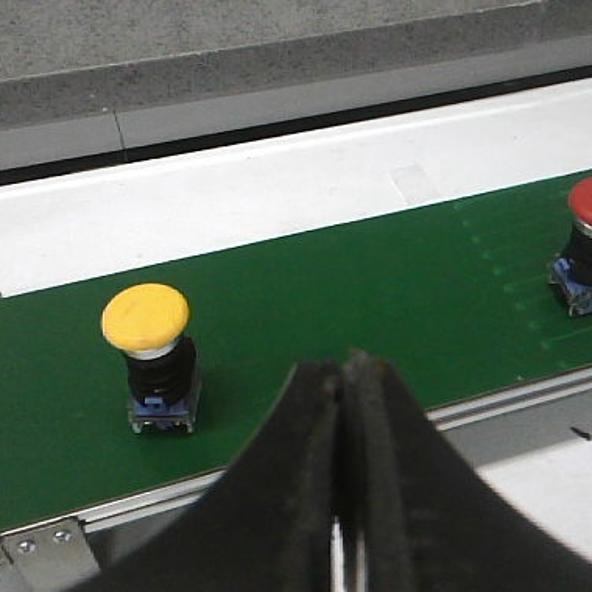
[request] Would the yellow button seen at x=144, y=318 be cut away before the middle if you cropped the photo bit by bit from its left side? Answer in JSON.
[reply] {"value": "yes"}
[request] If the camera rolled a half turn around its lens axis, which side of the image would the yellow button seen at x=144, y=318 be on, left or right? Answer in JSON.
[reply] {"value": "right"}
